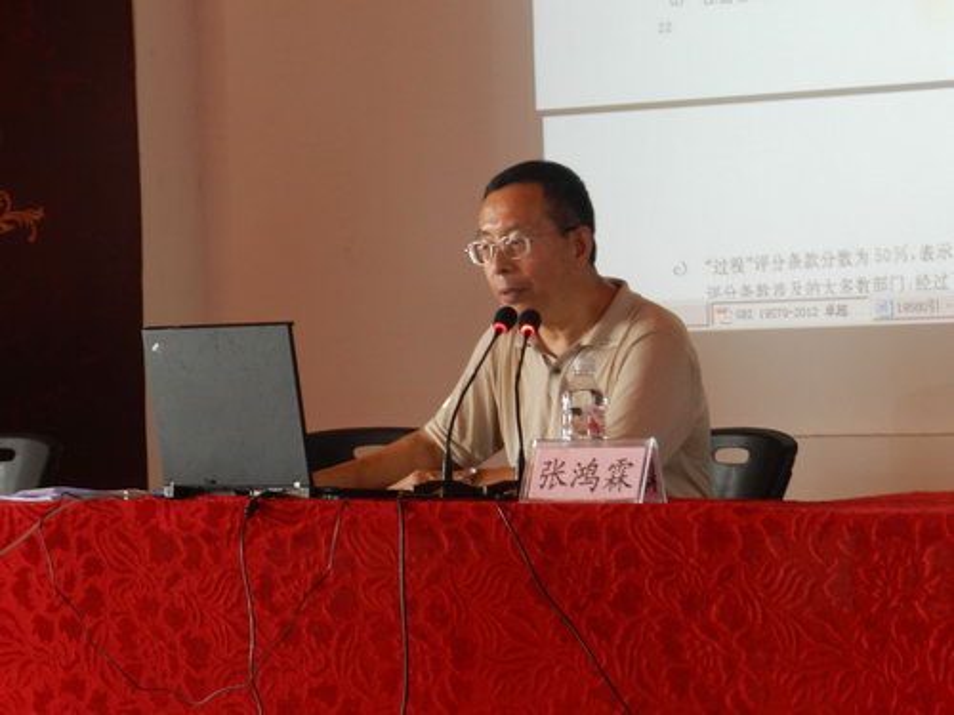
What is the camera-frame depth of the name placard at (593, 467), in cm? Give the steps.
Edges: (525, 473), (660, 471)
True size parallel to the image plane ≈ 19.8 cm
Size in pixels = √((660 − 525)² + (473 − 471)²) = 135 px
Focal length ≈ 3160 px
Depth = focal length × true size / size in pixels = 3160 × 19.8 / 135 = 463.5 cm
